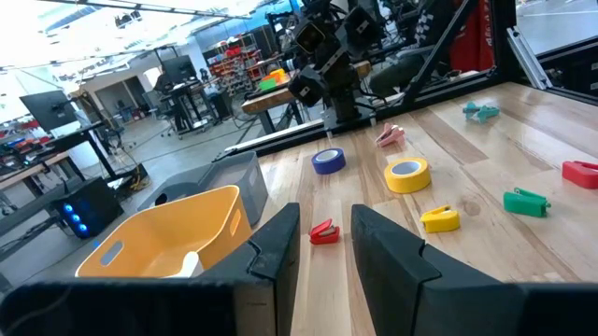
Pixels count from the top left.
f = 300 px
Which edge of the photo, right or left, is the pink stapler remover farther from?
left
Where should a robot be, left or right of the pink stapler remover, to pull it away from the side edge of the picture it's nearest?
left
